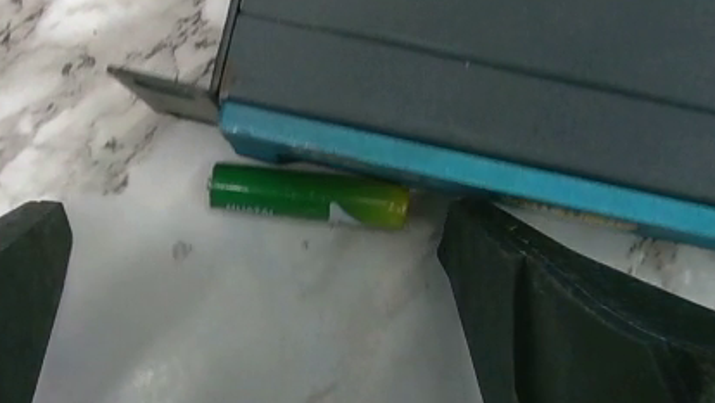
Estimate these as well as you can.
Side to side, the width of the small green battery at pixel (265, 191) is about 1.0 cm.
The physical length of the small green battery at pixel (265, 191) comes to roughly 4.3 cm.
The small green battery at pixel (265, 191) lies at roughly 14.6 cm from the camera.
